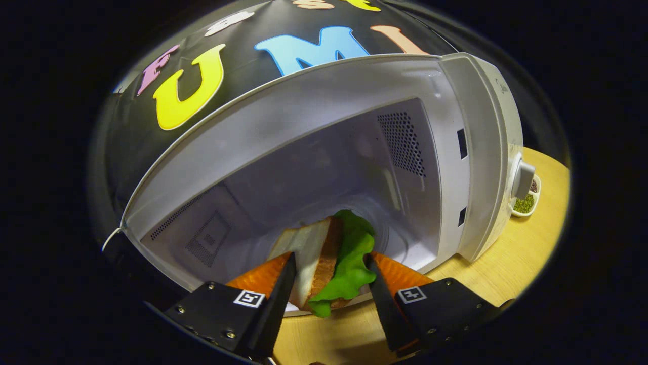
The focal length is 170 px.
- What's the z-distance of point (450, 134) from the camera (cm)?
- approximately 7.6 cm
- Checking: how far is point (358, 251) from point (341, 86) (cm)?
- approximately 12.1 cm
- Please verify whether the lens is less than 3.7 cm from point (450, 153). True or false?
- false
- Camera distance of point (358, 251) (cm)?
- approximately 11.4 cm
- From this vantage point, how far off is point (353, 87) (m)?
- approximately 0.061 m
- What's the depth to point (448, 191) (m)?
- approximately 0.094 m
